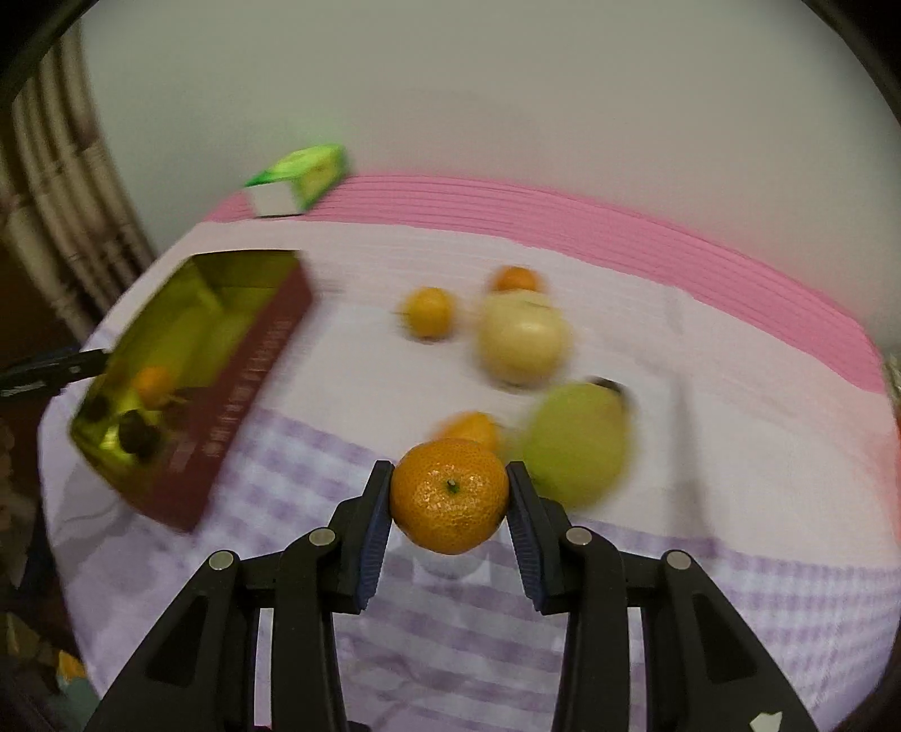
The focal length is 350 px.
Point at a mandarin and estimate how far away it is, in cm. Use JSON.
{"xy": [449, 496], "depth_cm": 9.6}
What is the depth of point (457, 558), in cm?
16.7
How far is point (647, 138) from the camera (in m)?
0.28
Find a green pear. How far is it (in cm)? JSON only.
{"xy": [575, 445], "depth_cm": 14.0}
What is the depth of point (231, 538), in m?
0.17
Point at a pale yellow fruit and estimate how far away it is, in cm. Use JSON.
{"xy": [521, 338], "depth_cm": 19.9}
